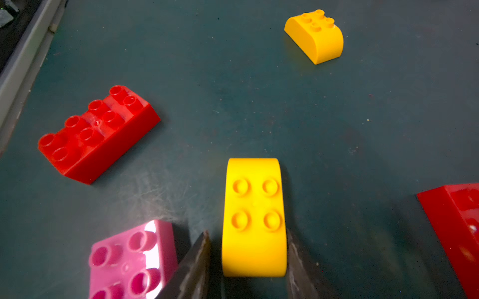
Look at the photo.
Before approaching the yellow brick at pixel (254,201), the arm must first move 1cm right and 2cm up.
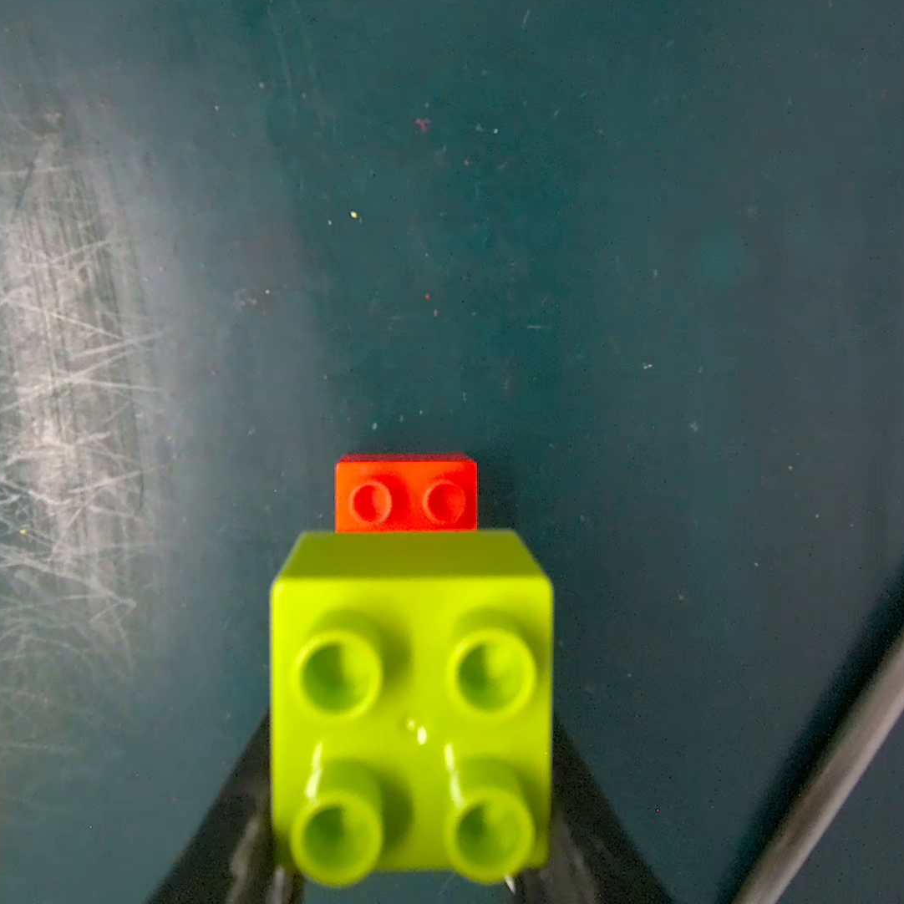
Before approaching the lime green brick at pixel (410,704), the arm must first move 0cm right and 3cm up.
